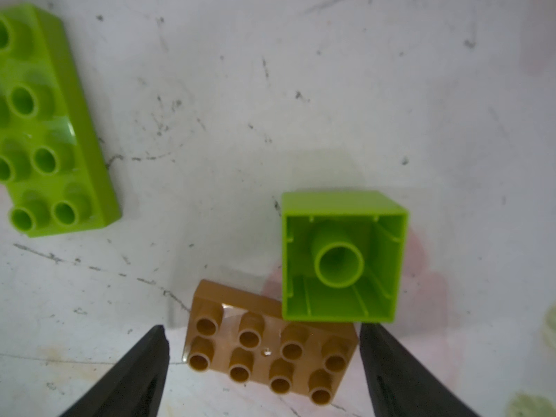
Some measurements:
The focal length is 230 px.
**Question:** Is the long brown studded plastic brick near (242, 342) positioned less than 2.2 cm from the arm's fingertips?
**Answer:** Yes.

